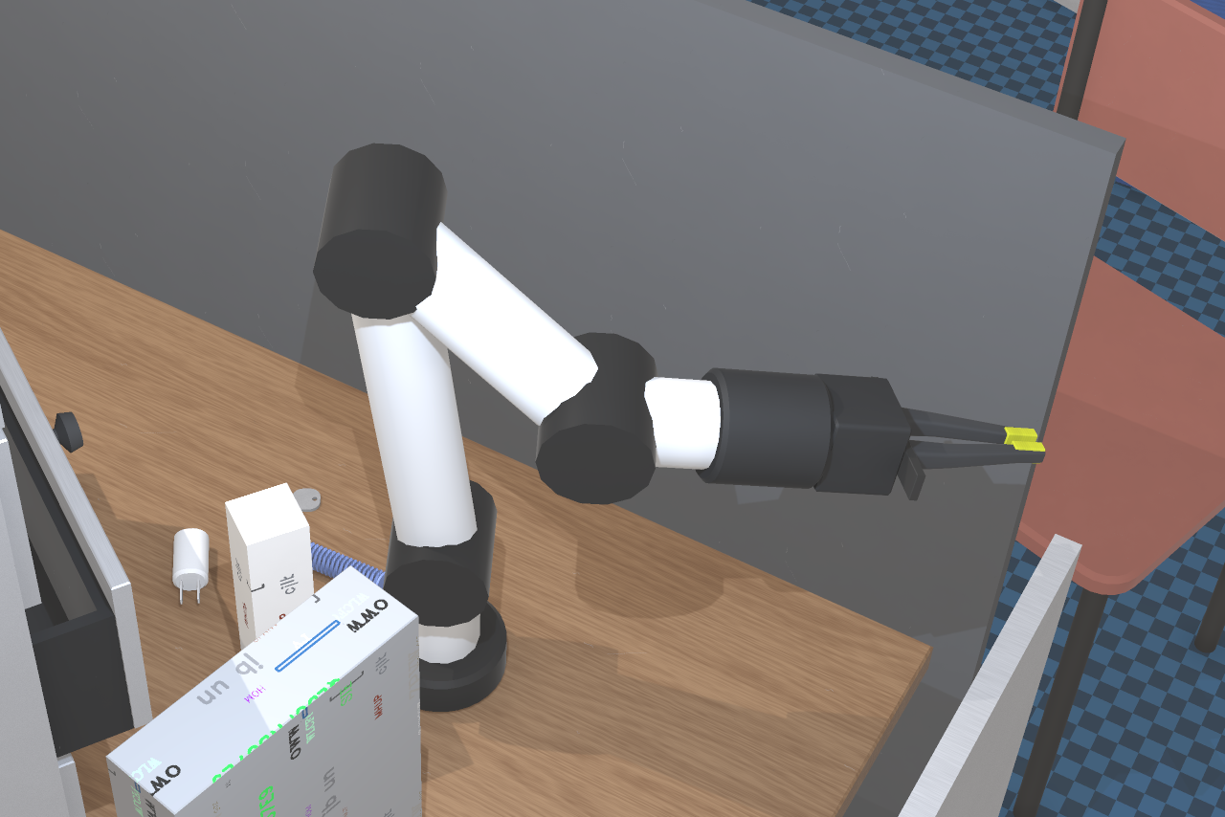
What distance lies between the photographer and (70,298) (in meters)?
1.895

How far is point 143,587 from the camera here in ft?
5.517

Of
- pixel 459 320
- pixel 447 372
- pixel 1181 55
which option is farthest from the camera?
pixel 1181 55

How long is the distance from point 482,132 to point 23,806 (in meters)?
0.655

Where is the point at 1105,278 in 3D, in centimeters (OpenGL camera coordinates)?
(59.2, 15.6, -269.3)

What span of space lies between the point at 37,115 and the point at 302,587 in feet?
2.389

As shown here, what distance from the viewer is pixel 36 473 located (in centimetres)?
140.3

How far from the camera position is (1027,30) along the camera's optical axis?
3.814 metres

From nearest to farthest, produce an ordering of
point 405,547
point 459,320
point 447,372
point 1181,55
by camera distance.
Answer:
point 459,320 → point 447,372 → point 405,547 → point 1181,55

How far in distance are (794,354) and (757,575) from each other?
17.6 centimetres

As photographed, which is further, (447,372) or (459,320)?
(447,372)

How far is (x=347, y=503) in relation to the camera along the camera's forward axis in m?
1.750

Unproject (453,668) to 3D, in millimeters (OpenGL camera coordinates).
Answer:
(-114, -185, -1601)

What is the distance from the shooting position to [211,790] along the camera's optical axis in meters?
1.242

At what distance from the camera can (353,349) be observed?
2.031m

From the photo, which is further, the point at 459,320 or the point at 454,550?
the point at 454,550

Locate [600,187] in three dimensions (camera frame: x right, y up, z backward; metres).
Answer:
(-0.009, 0.171, -1.742)

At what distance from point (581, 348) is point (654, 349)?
0.470m

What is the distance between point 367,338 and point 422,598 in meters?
0.232

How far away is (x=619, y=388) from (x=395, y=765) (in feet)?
0.922

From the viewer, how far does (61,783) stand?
139.4 cm

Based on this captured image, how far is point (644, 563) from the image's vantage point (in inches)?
67.86
